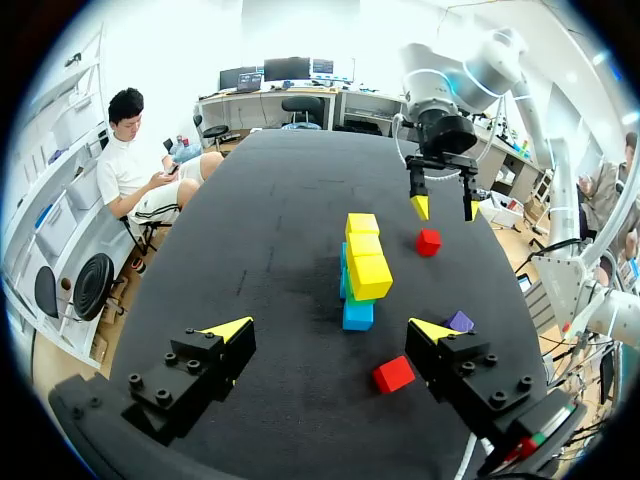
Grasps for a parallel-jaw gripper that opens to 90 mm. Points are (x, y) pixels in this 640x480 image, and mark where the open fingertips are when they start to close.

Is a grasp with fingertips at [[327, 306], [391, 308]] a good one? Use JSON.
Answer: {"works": false, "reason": "off_balance"}

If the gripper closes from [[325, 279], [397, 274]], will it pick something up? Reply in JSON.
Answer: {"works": true}

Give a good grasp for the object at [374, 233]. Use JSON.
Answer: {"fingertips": [[324, 255], [395, 270]]}

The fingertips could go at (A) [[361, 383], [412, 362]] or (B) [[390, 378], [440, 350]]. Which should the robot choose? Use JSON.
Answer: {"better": "A", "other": "finger_hits_object"}

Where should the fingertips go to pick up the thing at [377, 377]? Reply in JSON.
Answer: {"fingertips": [[369, 351], [410, 399]]}

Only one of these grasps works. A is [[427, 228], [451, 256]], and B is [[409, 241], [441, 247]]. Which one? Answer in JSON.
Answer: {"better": "B", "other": "slips"}

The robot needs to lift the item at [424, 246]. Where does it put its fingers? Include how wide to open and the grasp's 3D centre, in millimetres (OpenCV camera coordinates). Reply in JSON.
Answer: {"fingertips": [[416, 236], [437, 256]], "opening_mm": 50, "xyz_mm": [161, 2, 324]}

